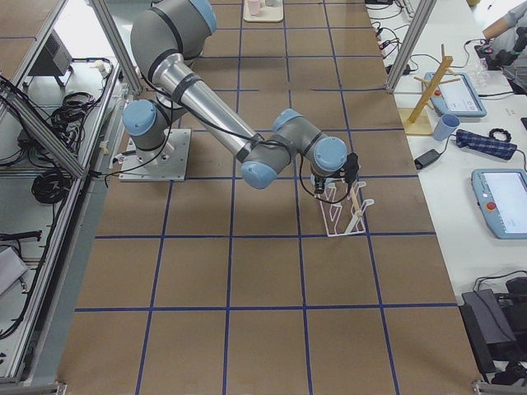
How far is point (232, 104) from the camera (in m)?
1.371
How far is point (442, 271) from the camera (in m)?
0.996
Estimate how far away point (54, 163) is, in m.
1.916
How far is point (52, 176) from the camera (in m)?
1.947
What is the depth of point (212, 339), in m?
0.904
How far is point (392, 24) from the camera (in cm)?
180.0
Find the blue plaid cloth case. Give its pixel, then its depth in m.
(488, 146), 1.302 m
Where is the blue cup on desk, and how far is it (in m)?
(447, 123), 1.300 m
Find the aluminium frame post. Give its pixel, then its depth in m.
(412, 39), 1.178 m
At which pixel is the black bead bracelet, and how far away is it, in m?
(492, 131), 1.384 m
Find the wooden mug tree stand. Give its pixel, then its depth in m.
(418, 118), 1.395 m
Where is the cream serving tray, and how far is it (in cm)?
(263, 16), 171.2 cm
